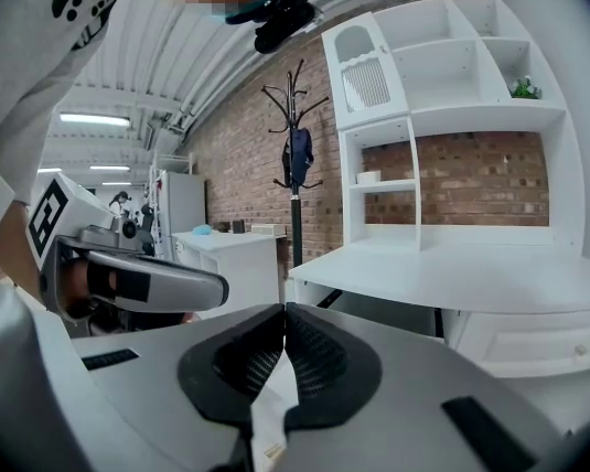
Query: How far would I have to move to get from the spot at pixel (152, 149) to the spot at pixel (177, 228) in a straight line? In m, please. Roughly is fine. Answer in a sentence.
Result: They're about 2.2m apart.
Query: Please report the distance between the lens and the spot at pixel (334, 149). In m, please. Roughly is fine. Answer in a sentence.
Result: That's 1.0m.
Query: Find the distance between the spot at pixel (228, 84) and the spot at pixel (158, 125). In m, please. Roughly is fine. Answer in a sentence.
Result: That's roughly 1.6m.
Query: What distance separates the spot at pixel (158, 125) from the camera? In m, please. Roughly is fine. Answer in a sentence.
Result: Its depth is about 1.9m.
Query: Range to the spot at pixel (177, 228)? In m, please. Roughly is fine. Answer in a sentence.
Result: I'd estimate 1.9m.
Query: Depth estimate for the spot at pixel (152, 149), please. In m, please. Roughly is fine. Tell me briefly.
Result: Roughly 2.4m from the viewpoint.
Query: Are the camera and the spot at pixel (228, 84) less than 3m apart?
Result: Yes.
